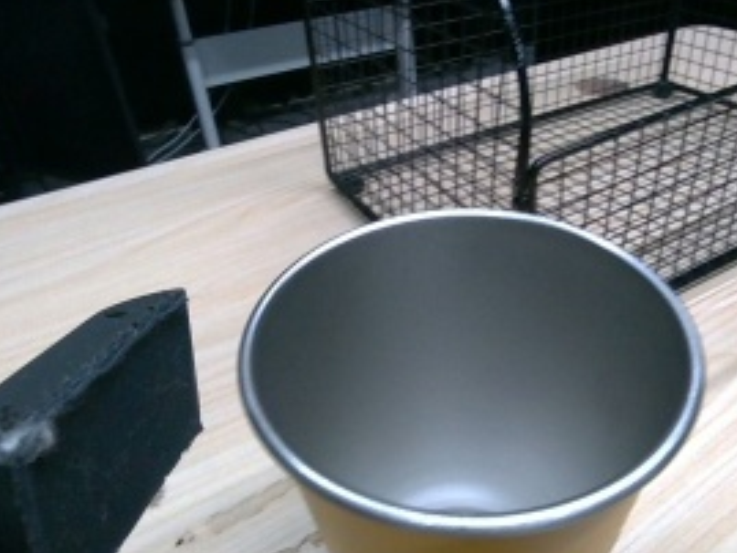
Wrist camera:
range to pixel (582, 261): 13.5 centimeters.
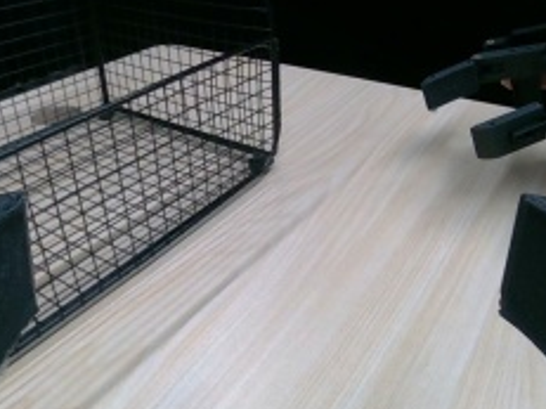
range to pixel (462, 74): 38.3 centimeters.
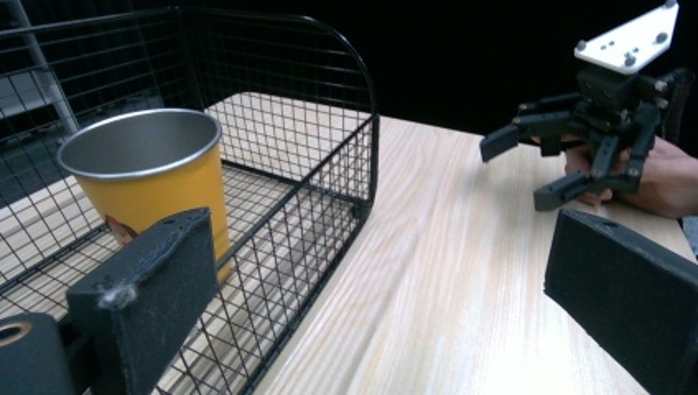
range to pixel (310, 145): 46.3 centimeters.
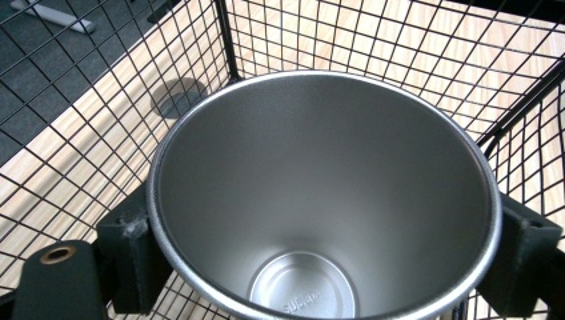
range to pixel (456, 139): 7.3 centimeters.
